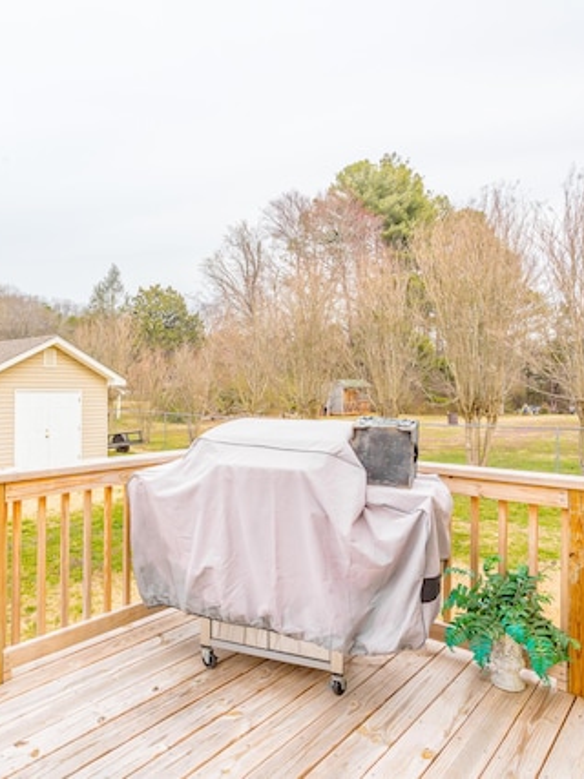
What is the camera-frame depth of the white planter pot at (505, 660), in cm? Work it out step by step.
Edges: (506, 634), (508, 692)
Real size across the view ≈ 24.1 cm
Size in the image = sqrt((508 - 506)^2 + (692 - 634)^2) = 58 px
Focal length ≈ 550 px
Distance = focal length * real size / size in the image = 550 * 24.1 / 58 = 228.5 cm
